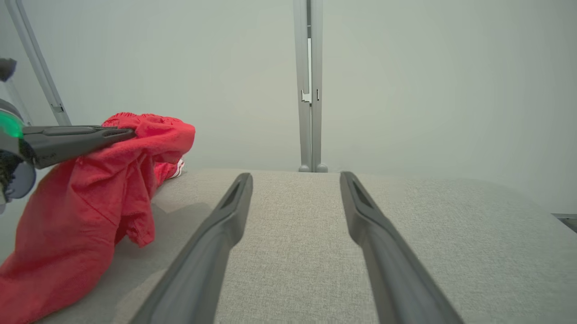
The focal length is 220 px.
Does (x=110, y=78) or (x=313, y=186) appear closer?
(x=313, y=186)

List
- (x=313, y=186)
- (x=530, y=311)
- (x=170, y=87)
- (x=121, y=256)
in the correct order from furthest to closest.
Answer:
(x=170, y=87)
(x=313, y=186)
(x=121, y=256)
(x=530, y=311)

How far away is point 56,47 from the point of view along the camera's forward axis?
0.658 meters

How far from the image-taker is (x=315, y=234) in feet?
0.915

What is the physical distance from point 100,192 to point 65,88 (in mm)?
810

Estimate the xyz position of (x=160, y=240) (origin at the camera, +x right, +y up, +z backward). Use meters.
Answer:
(-0.167, -0.105, -0.288)

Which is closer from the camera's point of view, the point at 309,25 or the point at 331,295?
the point at 331,295

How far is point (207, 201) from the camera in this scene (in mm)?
356

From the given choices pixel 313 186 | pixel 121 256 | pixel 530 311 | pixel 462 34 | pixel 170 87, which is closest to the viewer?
pixel 530 311

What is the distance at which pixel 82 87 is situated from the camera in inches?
27.83

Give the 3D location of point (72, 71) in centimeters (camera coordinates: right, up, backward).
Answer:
(-69.7, 28.9, -68.6)

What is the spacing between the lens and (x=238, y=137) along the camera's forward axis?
0.715 m

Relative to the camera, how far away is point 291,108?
0.652m

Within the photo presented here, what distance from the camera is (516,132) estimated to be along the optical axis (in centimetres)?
58.7

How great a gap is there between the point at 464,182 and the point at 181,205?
48.8 centimetres

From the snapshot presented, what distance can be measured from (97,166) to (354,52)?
58.1 cm

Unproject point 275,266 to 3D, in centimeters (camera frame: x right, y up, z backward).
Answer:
(-1.4, -11.5, -24.1)

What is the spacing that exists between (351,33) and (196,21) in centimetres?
41.0

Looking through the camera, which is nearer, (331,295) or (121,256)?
(331,295)

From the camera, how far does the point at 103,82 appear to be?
27.16 inches

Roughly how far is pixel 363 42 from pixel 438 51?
0.607 feet

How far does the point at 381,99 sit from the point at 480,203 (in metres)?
0.367

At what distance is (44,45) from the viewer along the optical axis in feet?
2.165
